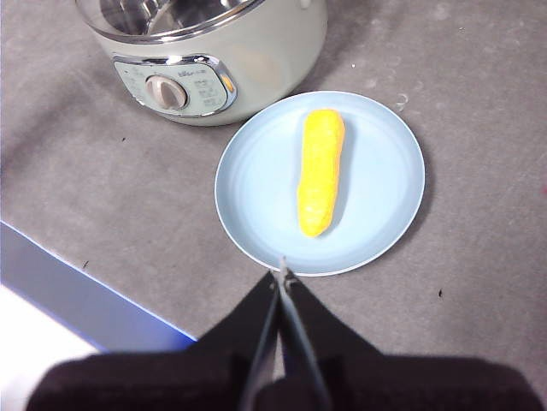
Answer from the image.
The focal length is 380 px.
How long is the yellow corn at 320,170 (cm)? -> 12.8
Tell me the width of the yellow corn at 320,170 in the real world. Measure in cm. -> 3.5
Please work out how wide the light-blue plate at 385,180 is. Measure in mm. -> 202
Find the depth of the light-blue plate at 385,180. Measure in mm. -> 372
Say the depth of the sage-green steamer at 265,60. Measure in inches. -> 14.6
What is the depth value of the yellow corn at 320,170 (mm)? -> 355
